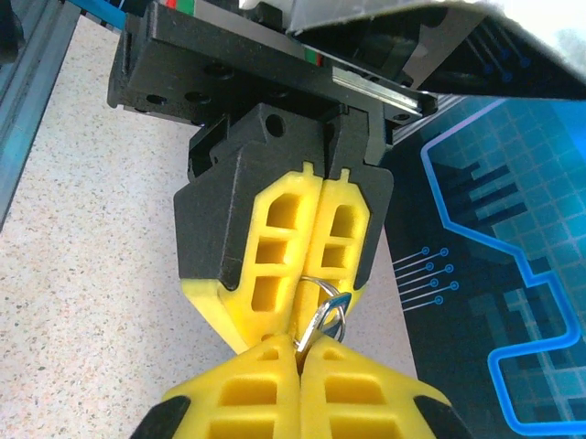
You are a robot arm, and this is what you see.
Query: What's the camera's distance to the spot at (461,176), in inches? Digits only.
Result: 30.1
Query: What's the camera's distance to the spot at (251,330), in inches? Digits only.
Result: 3.9
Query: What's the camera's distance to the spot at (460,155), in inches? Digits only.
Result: 30.7
